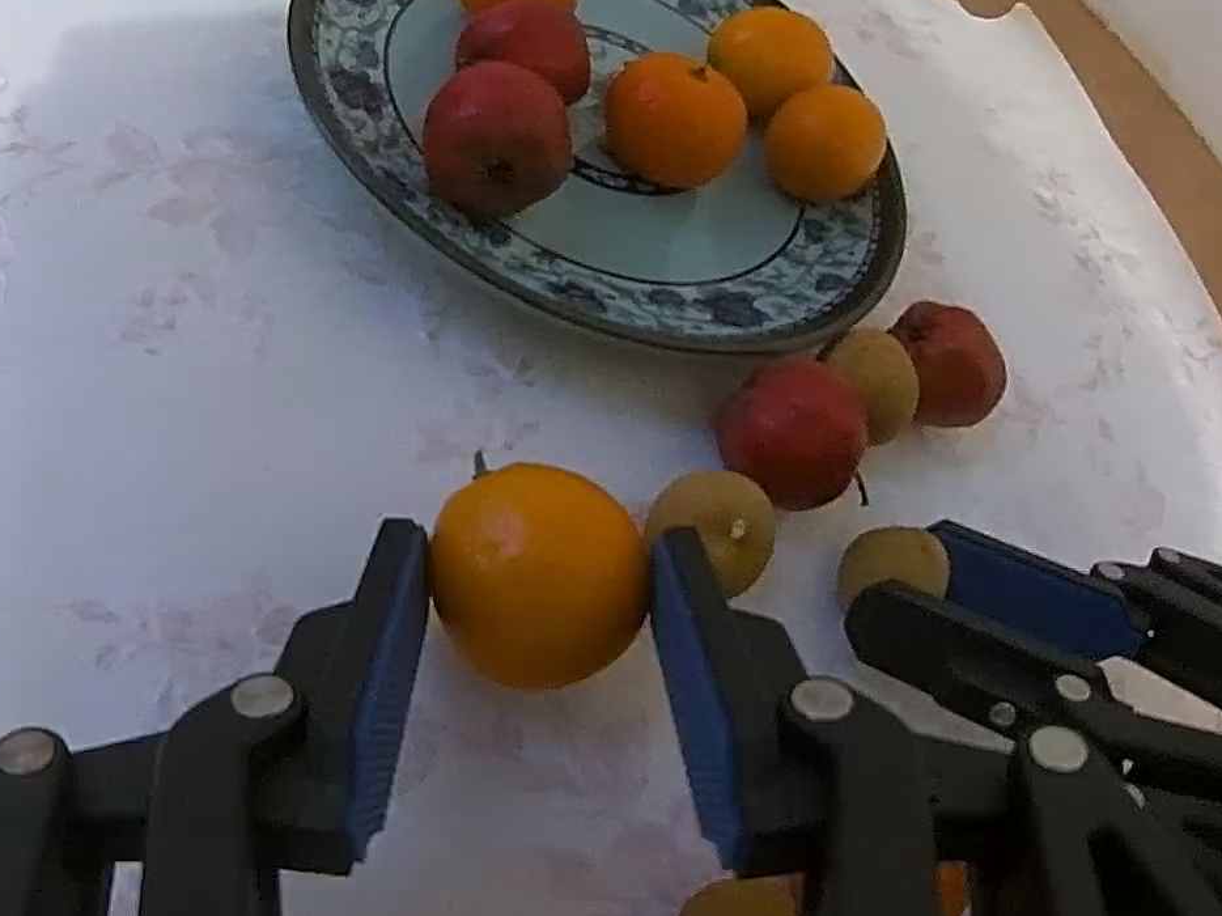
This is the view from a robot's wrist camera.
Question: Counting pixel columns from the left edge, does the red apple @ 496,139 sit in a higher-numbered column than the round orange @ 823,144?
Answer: no

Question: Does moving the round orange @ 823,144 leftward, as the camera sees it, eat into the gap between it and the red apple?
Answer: yes

